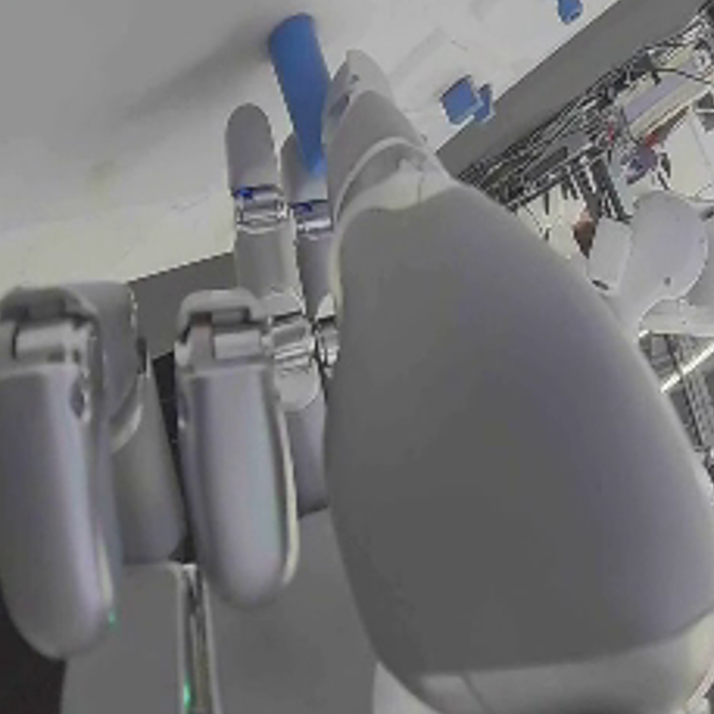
> small blue peg visible?
Yes
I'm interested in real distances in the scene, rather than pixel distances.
> Determine the distance from the point at 628,260 to the point at 578,63.
0.20m
